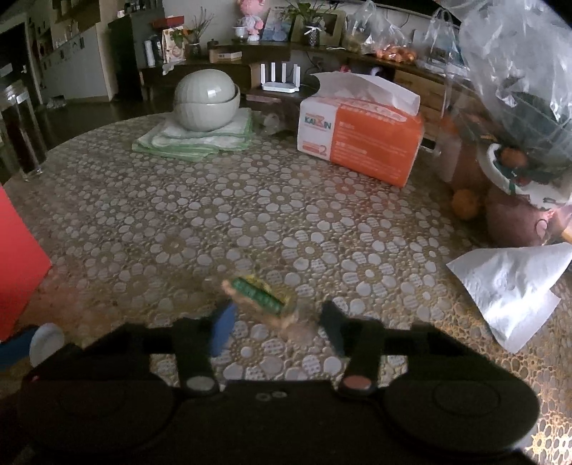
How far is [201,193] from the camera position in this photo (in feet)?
0.819

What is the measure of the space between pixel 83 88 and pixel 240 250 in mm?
3605

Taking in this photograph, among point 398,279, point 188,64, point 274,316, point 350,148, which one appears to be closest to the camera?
point 274,316

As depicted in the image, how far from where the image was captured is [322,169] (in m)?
0.279

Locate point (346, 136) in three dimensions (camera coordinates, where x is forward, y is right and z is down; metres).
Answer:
(0.252, 0.067, -0.110)

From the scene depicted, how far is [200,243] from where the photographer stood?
207mm

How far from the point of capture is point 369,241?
21.1cm

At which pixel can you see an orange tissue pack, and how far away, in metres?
[361, 140], 0.246 metres

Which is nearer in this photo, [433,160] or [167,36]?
[433,160]

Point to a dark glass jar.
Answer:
(21, 136)

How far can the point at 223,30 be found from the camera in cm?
149.7

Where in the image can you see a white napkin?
(511, 286)

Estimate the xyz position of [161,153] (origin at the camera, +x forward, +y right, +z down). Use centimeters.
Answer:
(30.0, -15.1, -11.6)

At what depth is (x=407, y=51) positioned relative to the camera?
3.330 feet

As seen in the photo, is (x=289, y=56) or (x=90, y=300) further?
(x=289, y=56)

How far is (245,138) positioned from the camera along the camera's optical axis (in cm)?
31.6

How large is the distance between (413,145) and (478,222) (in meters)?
0.107

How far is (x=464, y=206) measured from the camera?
225 mm

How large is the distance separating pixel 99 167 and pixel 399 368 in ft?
1.314

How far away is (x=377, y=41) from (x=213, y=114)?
4.126 ft
